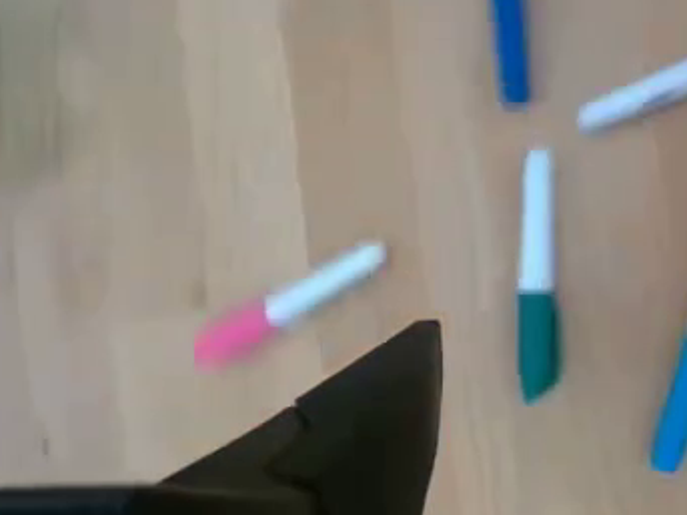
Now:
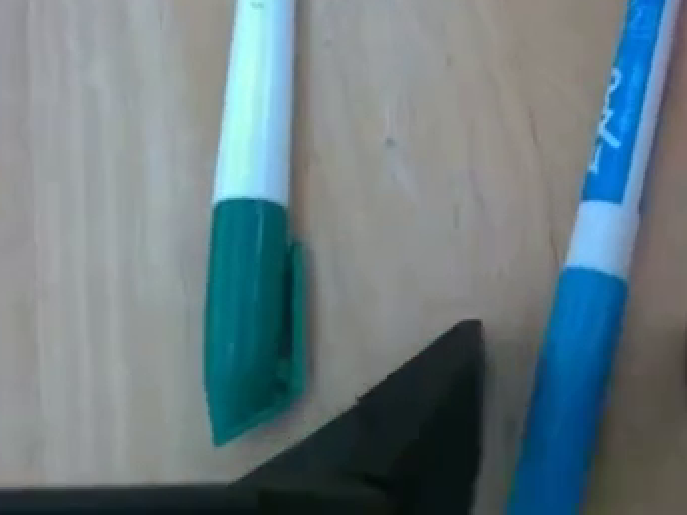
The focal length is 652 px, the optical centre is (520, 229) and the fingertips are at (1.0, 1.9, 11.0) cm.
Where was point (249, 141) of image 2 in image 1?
[535, 262]
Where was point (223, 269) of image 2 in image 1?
[526, 325]
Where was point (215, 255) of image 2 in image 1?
[521, 318]
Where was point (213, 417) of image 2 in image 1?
[525, 393]
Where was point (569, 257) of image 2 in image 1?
out of view
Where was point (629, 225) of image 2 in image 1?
out of view
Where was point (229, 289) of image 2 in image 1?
[530, 335]
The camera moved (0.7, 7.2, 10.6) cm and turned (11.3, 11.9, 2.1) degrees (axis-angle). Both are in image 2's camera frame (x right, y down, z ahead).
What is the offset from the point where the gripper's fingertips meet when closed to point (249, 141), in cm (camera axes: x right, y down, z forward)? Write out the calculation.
In image 1: (535, 262)
Lens distortion: small
With the camera's turn undone = (535, 262) rotated by (-11.3, -11.9, -2.1) degrees = (400, 398)
Shift in y = 398 - 141 = 257 px
Pixels from centre = 398 - 229 = 169 px
Depth = (focal length × move down - pixels from centre × move ahead) / shift = (652 × 7.2 - 169 × 10.6) / 257 = (4694.4 - 1791.4) / 257 = 2903 / 257 = 11.3 cm
Right of the camera = (x - centre x) × depth / focal length = (249 - 520) × 11.3 / 652 = -4.7 cm
Down from the camera = (y - centre y) × depth / focal length = (141 - 229) × 11.3 / 652 = -1.5 cm
From the fingertips = (right, down, depth) - fingertips = (-4.7, -1.5, 11.3) - (1.0, 1.9, 11.0) = (-5.7, -3.4, 0.3) cm
Is that point where the fingertips would close? no
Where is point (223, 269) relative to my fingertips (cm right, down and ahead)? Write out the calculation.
In image 1: (526, 325)
Lens distortion: small
With the camera's turn undone = (526, 325) rotated by (-11.3, -11.9, -2.1) degrees = (391, 468)
Shift in y = 468 - 269 = 199 px
Pixels from centre = 468 - 229 = 239 px
Depth = (focal length × move down - pixels from centre × move ahead) / shift = (652 × 7.2 - 239 × 10.6) / 199 = (4694.4 - 2533.4) / 199 = 2161 / 199 = 10.9 cm
Right of the camera = (x - centre x) × depth / focal length = (223 - 520) × 10.9 / 652 = -5.0 cm
Down from the camera = (y - centre y) × depth / focal length = (269 - 229) × 10.9 / 652 = 0.7 cm
From the fingertips = (right, down, depth) - fingertips = (-5.0, 0.7, 10.9) - (1.0, 1.9, 11.0) = (-6.0, -1.2, -0.1) cm
Is that point where the fingertips would close? no
